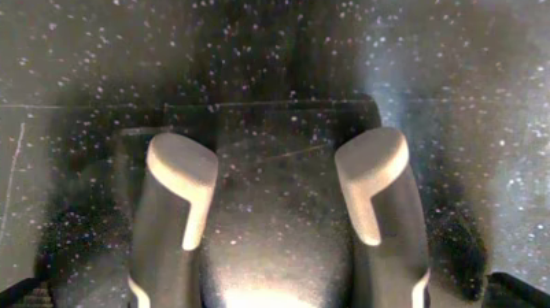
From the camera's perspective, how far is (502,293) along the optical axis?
0.09 meters

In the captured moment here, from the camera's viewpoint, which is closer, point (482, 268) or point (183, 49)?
point (183, 49)

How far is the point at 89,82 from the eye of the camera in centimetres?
7.6

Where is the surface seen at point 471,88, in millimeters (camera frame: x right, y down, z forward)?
(35, -12, 81)

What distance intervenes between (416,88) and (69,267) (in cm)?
7.7

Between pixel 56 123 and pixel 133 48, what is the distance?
0.067 ft

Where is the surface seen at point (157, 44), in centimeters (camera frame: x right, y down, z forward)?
(-2.0, -1.9, 7.4)

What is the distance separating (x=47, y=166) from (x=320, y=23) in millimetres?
56

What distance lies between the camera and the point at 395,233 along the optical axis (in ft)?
0.25

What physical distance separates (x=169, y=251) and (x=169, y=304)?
1.1 centimetres

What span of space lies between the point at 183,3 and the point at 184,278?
0.05m

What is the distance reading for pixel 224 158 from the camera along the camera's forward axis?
0.274 feet

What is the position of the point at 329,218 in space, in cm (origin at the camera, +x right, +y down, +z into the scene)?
(1.1, 1.3, 9.0)

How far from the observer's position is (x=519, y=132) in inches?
3.37

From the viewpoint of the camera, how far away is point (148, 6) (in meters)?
0.07

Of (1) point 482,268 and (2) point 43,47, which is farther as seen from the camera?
(1) point 482,268

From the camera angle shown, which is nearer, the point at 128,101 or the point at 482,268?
the point at 128,101

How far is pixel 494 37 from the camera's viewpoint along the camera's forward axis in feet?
0.26

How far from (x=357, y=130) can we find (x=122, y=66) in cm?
4.4

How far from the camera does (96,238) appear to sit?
0.09m

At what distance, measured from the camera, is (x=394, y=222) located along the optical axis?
7.4 cm
